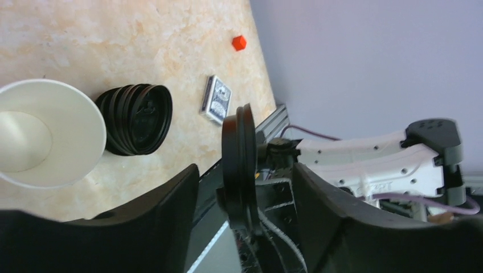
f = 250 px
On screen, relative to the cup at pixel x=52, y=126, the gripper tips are lower.
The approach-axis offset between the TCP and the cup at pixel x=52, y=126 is 0.098 m.
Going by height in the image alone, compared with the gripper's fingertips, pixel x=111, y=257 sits lower.
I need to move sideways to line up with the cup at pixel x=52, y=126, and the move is 0.211 m to the left.
